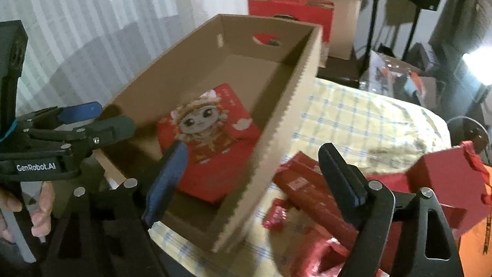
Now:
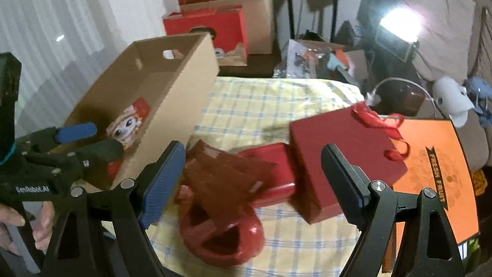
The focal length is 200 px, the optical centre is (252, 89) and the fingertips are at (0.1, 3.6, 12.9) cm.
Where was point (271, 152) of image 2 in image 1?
[398, 182]
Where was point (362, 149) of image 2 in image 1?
[469, 191]
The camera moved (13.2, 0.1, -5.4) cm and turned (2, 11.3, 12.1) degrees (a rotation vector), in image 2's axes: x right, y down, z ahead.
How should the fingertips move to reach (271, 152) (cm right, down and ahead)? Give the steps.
Same point in image 1: (398, 182)
Lens distortion: too large to triangulate
Estimated depth ≈ 25.7 cm
Right of the camera ≈ 2.5 cm
Down from the camera ≈ 8.4 cm
From the fingertips = (right, down, depth) − fingertips = (2.5, 8.4, 25.7) − (0.1, 3.6, 12.9) = (2.4, 4.8, 12.8) cm
Between the fingers? no
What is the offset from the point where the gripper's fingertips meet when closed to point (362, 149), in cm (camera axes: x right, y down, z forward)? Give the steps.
Same point in image 1: (469, 191)
Lens distortion: too large to triangulate
Estimated depth ≈ 20.3 cm
Right of the camera ≈ 13.0 cm
Down from the camera ≈ 7.1 cm
From the fingertips = (right, down, depth) − fingertips = (13.0, 7.1, 20.3) − (0.1, 3.6, 12.9) = (12.9, 3.5, 7.4) cm
Between the fingers? no
